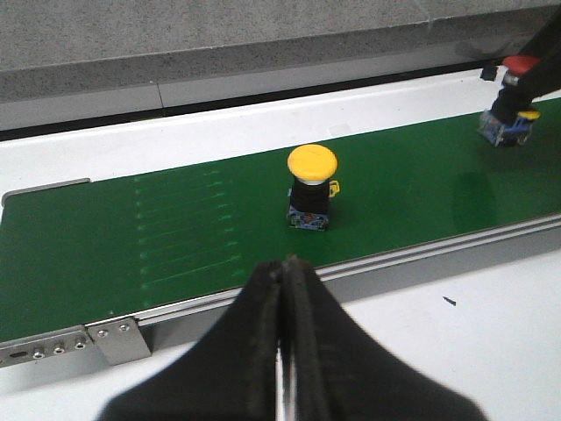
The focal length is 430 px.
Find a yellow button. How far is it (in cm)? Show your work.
Location: (312, 162)
Endpoints: (287, 162), (337, 162)
Span in pixels = 337 - 287 = 50 px
True span: about 3.7 cm
Depth = focal length * true span / span in pixels = 430 * 3.7 / 50 = 31.8 cm
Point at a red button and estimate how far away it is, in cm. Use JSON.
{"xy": [519, 65], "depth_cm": 35.8}
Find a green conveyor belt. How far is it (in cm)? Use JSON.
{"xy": [92, 252], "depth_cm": 36.0}
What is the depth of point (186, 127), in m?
0.58
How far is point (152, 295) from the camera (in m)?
0.33
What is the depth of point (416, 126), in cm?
47.2
